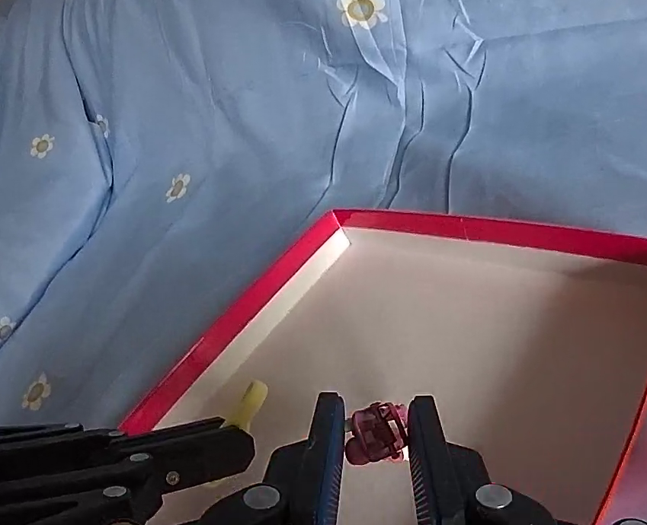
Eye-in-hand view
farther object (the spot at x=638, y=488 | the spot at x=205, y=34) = spot at x=205, y=34
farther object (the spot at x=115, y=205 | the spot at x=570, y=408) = spot at x=115, y=205
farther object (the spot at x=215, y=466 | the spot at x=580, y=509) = spot at x=215, y=466
